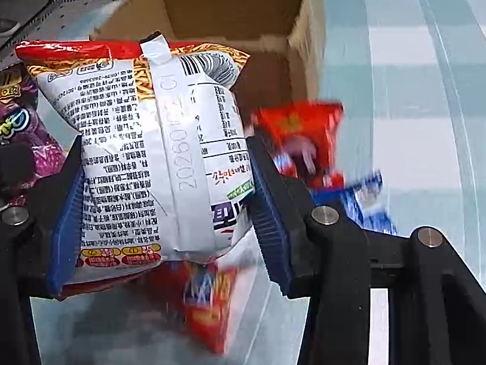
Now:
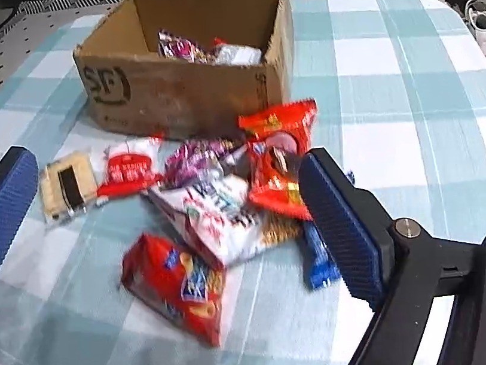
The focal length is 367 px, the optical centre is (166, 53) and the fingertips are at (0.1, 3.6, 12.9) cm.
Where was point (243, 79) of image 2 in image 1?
[264, 65]
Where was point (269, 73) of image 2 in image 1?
[292, 58]
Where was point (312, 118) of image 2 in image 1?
[337, 120]
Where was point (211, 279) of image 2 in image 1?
[217, 283]
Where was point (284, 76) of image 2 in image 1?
[310, 64]
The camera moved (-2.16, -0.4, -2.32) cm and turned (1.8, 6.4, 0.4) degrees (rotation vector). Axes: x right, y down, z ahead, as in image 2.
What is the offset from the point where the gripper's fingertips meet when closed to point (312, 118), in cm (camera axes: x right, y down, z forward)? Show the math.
Same point in image 1: (337, 120)
Lens distortion: too large to triangulate
Depth ≈ 31.2 cm
Right of the camera ≈ 13.3 cm
Down from the camera ≈ 5.9 cm
From the fingertips = (right, down, depth) − fingertips = (13.3, 5.9, 31.2) − (0.1, 3.6, 12.9) = (13.2, 2.3, 18.3) cm
Is that point where the fingertips would close? no
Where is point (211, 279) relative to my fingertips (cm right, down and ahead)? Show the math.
Same point in image 1: (217, 283)
Lens distortion: large, but it mostly cancels out here
Without the rotation = (217, 283) rotated by (-1.8, -6.4, -0.4) degrees = (178, 297)
Shift in x = 178 − 211 = -33 px
Pixels from centre = 178 − 166 = 12 px
Depth = (focal length × move right − pixels from centre × move ahead) ÷ shift = (367 × (-2.16) − 12 × (-2.32)) ÷ (-33) = (-792.72 − (-27.84)) ÷ (-33) = -764.88 ÷ (-33) = 23.2 cm
Right of the camera ≈ 3.3 cm
Down from the camera ≈ 16.7 cm
From the fingertips = (right, down, depth) − fingertips = (3.3, 16.7, 23.2) − (0.1, 3.6, 12.9) = (3.2, 13.1, 10.3) cm
Is that point where the fingertips would close? no
